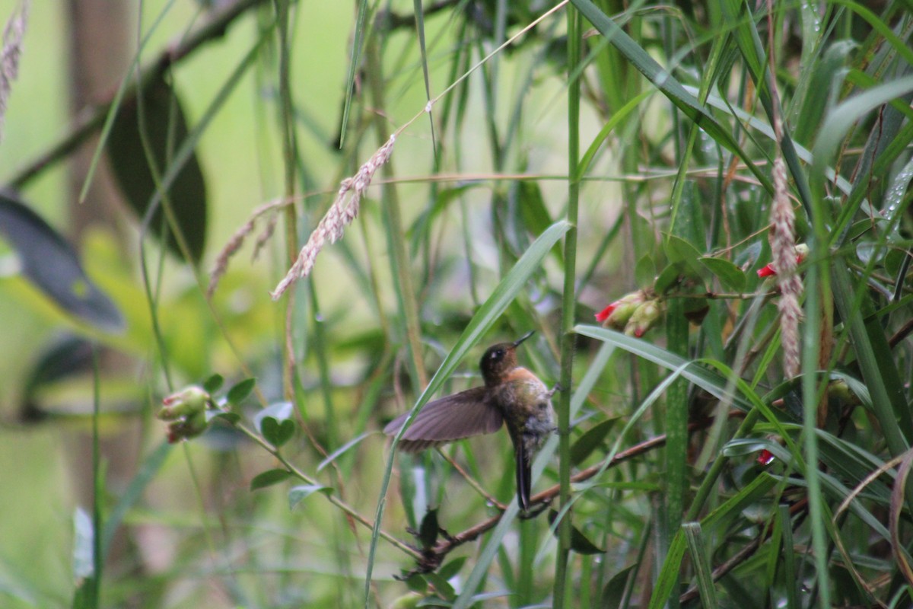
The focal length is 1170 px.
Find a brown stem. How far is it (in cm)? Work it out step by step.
Position in the image: (543, 498)
Edge pixels: (420, 561), (740, 412)
Span in pixels = sqrt((740 - 420)**2 + (561 - 412)**2) = 353 px
Actual span ~ 14.3 cm
Depth = focal length * actual span / span in pixels = 1170 * 14.3 / 353 = 47.4 cm
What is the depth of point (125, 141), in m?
0.812
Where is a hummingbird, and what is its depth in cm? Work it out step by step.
Position in the image: (489, 412)
Edge pixels: (385, 433), (558, 387)
Span in pixels = sqrt((558 - 385)**2 + (433 - 387)**2) = 179 px
Actual span ~ 8.2 cm
Depth = focal length * actual span / span in pixels = 1170 * 8.2 / 179 = 53.6 cm
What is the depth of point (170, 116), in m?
0.779
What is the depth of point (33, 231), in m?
0.749
